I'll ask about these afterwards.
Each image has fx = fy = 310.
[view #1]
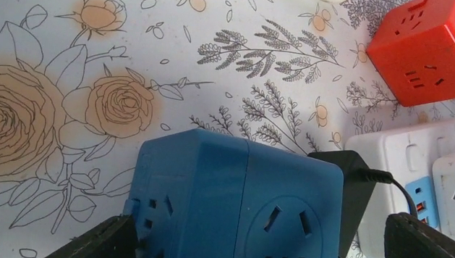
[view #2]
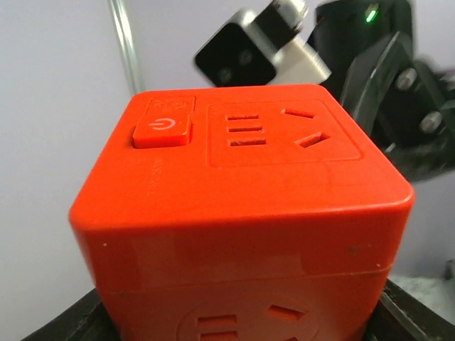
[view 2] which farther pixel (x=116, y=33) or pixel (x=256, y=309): Pixel (x=116, y=33).
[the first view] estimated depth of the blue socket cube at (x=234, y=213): 3 inches.
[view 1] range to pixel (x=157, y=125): 6 inches.
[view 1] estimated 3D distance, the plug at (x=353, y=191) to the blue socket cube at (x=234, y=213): 4 inches.
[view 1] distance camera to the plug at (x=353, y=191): 6 inches.
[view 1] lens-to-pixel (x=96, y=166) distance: 5 inches.
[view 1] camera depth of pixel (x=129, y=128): 5 inches.
